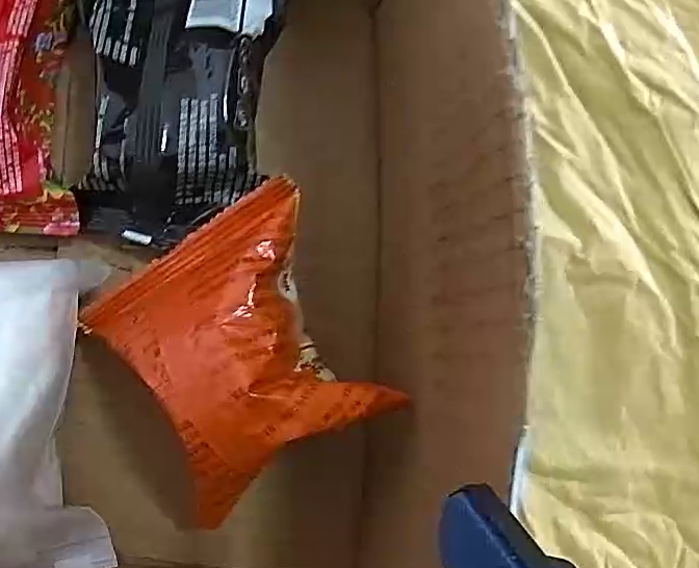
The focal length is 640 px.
The distance separating the orange bag at [240, 338] and the black pack at [179, 77] is roughly 9.0 cm.
Out of the orange bag at [240, 338] and the black pack at [179, 77], the one further from the camera is the black pack.
Straight-line distance, the open cardboard box at [445, 183] to the spot at [518, 18]: 13.3 cm.
The estimated distance from the spot at [162, 175] to the spot at [424, 72] is 8.8 cm.
